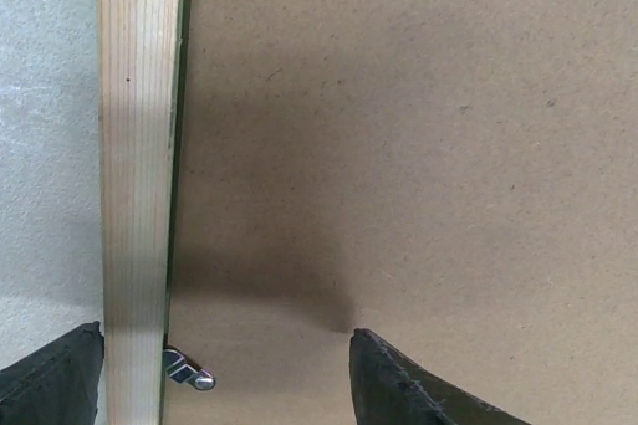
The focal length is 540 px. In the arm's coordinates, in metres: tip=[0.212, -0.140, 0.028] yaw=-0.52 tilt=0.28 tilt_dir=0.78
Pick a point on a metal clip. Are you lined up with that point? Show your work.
Metal clip: pixel (187, 372)
Where the gripper would land: (215, 306)
Error right in the picture ≈ -0.010 m
Error up in the picture ≈ -0.027 m
Picture right, in the arm's axes = (cos(yaw), sin(yaw)) = (cos(-0.52), sin(-0.52)) = (0.868, -0.497)
Picture up, in the arm's axes = (-sin(yaw), cos(yaw)) = (0.497, 0.868)
Move = error right × picture right + error up × picture up = -0.010 × (0.868, -0.497) + (-0.027) × (0.497, 0.868) = (-0.022, -0.018) m
New position = tip + move = (0.212, -0.140) + (-0.022, -0.018) = (0.190, -0.158) m
Distance to move = √((-0.022)² + (-0.018)²) = 0.028 m
Lined up (within 0.02 m)? 0.028 ≥ 0.02, so no
